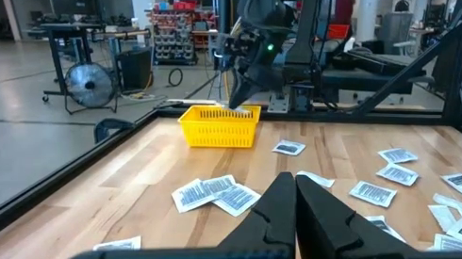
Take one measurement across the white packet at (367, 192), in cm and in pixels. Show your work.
True span ≈ 5.3 cm
Edges: (353, 188), (391, 199)
Span in the image = sqrt((391 - 353)^2 + (199 - 188)^2) = 40 px
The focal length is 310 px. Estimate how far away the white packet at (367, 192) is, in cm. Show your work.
Distance from the camera = focal length * true span / span in the image = 310 * 5.3 / 40 = 41.1 cm
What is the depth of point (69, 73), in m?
2.801
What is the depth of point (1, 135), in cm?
227.4
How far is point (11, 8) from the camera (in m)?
3.839
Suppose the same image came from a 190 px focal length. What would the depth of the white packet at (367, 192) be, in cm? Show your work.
Distance from the camera = focal length * true span / span in the image = 190 * 5.3 / 40 = 25.2 cm
